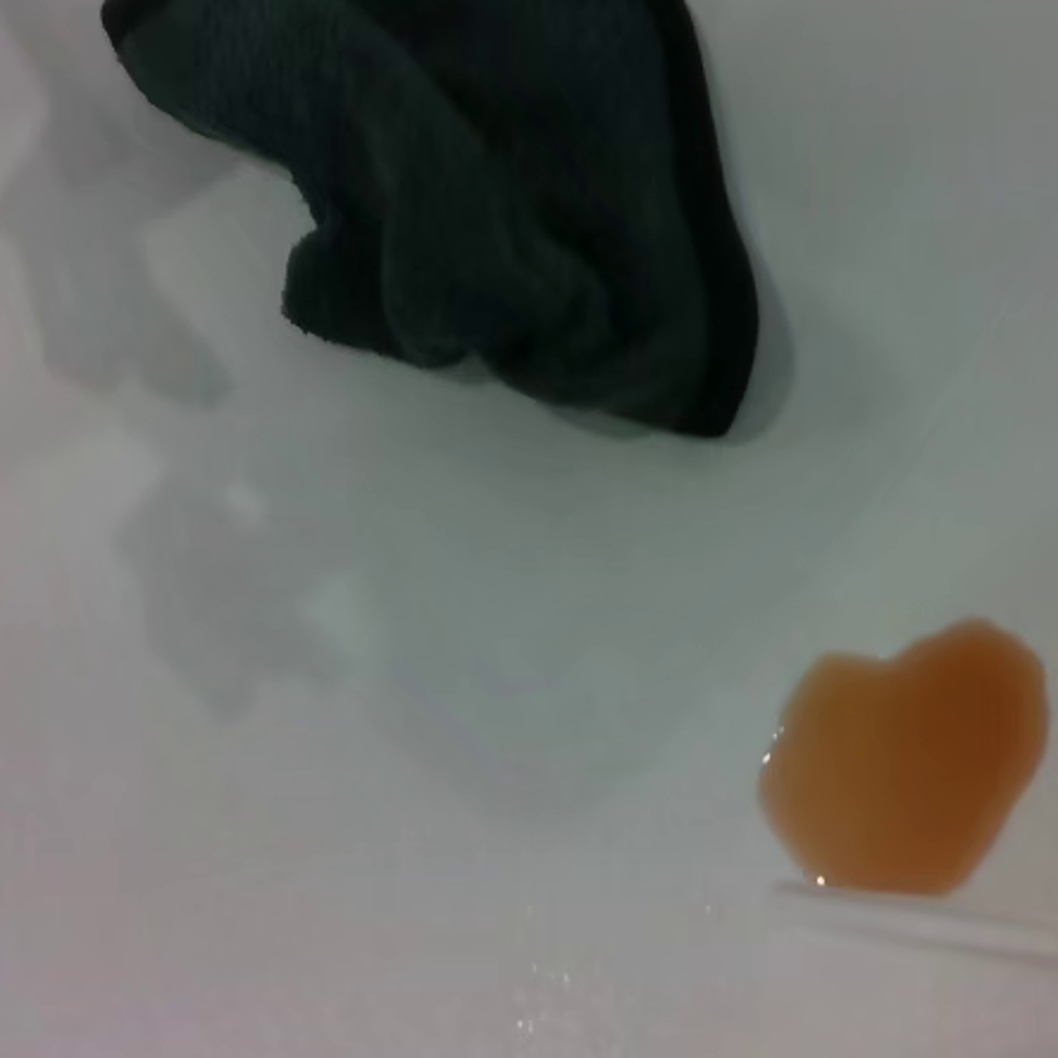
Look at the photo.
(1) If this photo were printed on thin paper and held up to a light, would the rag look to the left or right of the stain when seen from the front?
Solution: Left.
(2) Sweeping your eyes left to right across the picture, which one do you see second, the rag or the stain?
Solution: The stain.
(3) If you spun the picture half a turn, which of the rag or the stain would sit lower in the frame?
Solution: The rag.
